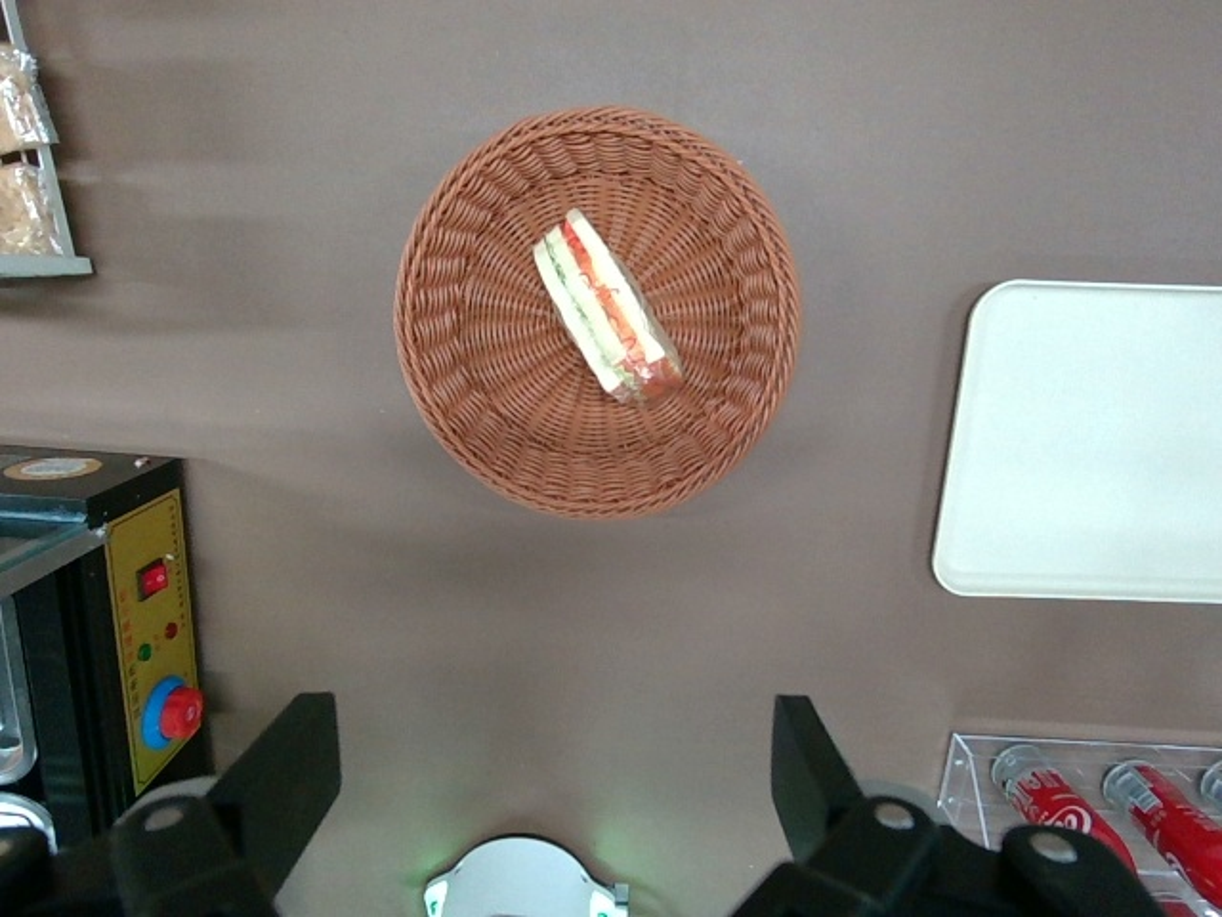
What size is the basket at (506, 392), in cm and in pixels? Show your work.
True span: about 28.9 cm
Edges: (597, 107), (597, 516)
Apparent span = 516 - 107 = 409 px
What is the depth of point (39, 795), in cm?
57.2
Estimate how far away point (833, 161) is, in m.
0.554
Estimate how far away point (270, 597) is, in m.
0.657
